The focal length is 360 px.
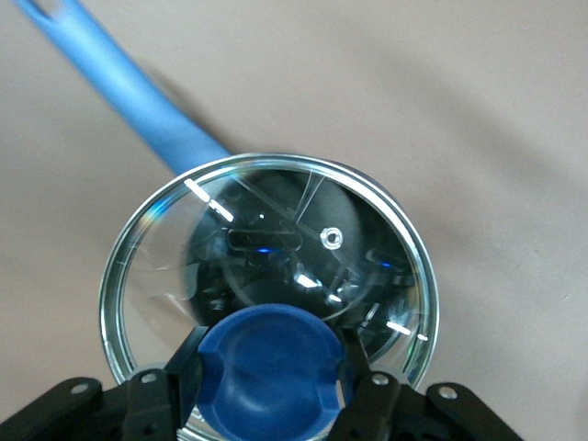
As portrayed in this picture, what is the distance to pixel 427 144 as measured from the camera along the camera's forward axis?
0.314 m

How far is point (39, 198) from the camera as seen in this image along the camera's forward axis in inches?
12.58

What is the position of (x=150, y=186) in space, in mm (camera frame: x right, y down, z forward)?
(-132, -34, 319)

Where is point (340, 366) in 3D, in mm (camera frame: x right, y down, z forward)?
(17, 56, 140)

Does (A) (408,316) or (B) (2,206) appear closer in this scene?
(A) (408,316)

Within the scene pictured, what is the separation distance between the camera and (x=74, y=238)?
326 mm

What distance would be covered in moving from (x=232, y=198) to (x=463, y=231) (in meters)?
0.236

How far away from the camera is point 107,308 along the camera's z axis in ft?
0.570

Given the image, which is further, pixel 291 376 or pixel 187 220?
pixel 187 220

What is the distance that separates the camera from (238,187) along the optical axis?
0.186 meters

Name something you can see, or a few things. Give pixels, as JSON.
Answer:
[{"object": "glass lid", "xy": [266, 276]}]

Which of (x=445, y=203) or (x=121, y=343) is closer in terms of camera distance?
(x=121, y=343)

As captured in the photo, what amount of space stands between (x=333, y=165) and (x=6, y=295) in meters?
0.345

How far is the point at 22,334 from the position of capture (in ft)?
1.120

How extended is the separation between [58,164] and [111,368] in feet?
0.726

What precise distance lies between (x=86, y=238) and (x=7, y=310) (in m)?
0.108

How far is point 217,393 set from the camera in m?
0.133

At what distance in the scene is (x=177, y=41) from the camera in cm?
29.7
